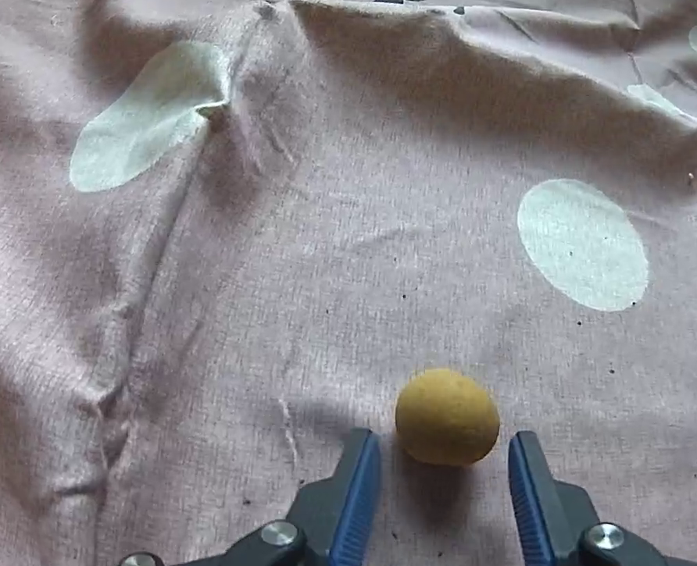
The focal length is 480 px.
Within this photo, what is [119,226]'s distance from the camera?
4.63 inches

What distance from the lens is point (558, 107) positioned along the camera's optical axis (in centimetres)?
20.8

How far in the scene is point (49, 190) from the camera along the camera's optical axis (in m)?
0.142

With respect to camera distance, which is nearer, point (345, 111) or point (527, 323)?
point (527, 323)

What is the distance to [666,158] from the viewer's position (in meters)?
0.212

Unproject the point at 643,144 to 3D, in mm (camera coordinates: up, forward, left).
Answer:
(78, 211, -151)

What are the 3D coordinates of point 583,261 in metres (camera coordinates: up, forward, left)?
(0.010, 0.181, -0.096)

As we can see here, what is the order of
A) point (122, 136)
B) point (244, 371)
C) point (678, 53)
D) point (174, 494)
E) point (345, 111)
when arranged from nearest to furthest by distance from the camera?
point (174, 494)
point (244, 371)
point (122, 136)
point (345, 111)
point (678, 53)

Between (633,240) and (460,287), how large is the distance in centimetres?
10.0

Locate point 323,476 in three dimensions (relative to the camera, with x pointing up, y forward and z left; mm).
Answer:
(-51, 121, 8)

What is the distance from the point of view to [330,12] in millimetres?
199

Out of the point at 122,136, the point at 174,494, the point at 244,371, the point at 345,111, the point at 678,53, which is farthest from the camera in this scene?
the point at 678,53

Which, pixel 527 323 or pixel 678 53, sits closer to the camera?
pixel 527 323

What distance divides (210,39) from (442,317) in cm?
13.4

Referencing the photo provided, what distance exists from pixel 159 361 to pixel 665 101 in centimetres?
36.9

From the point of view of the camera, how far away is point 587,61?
279 mm

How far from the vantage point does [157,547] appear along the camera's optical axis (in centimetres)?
9.6

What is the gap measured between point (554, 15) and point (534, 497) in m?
0.320

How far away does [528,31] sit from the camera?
258 mm

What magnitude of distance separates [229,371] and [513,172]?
0.147 metres

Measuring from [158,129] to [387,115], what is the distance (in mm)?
98

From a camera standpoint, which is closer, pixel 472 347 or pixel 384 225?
pixel 472 347

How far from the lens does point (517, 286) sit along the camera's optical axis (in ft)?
0.549
